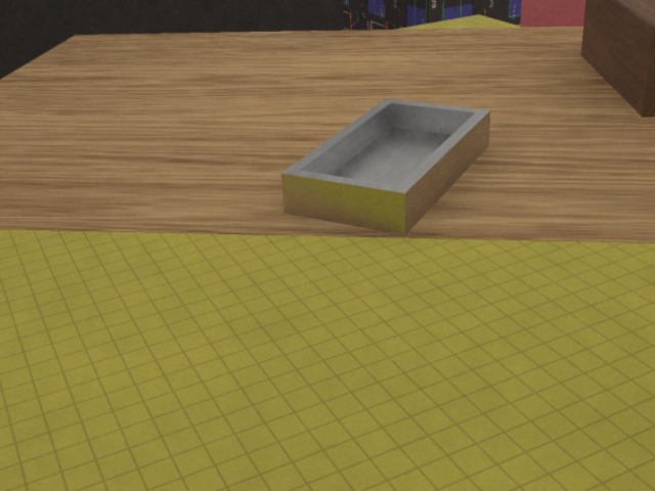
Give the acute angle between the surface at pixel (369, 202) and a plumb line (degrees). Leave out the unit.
0

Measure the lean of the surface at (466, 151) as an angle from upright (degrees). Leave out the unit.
0

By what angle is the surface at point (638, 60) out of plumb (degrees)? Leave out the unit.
0

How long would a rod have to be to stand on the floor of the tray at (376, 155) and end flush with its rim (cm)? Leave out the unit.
1.3

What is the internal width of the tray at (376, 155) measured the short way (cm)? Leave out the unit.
4.5

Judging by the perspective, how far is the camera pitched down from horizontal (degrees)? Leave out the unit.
28

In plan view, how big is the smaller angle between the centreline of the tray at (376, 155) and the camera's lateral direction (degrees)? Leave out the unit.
62

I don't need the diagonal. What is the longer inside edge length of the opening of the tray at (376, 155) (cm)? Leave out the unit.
9.4

